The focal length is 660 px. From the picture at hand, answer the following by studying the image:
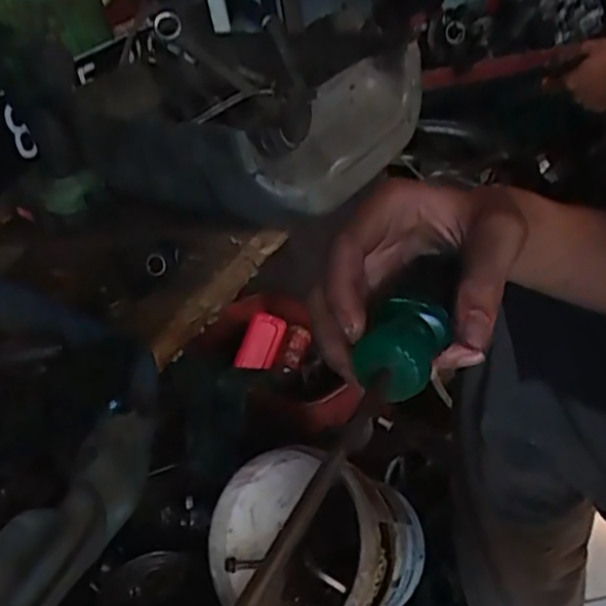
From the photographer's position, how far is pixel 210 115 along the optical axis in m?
0.794

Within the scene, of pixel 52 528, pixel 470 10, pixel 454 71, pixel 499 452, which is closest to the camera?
pixel 52 528

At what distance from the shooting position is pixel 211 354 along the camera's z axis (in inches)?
39.66

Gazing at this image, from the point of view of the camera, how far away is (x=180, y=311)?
603mm

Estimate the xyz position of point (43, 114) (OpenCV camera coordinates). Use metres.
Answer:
(-0.275, -0.200, 0.699)

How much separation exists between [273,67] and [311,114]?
0.658ft

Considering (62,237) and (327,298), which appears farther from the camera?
(62,237)

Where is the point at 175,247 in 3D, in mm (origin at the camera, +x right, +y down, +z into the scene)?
(-125, -54, 647)

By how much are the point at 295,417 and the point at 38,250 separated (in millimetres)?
431

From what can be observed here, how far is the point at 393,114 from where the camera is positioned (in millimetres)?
710

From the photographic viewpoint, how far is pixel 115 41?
883 mm

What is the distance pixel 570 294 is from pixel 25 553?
35.2 cm

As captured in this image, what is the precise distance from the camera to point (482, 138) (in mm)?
1430

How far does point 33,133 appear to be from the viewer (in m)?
0.741

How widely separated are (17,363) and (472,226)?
15.27 inches

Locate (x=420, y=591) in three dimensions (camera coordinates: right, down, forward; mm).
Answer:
(145, 355, 803)

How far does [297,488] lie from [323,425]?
11.7cm

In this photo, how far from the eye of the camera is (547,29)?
1.163 meters

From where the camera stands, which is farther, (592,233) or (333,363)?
(592,233)

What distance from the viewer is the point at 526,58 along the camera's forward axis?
1156 mm

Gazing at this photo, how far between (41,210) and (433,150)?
84.8 centimetres

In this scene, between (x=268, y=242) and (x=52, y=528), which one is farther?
(x=268, y=242)

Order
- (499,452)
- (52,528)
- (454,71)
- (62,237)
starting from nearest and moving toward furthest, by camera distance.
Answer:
(52,528)
(499,452)
(62,237)
(454,71)
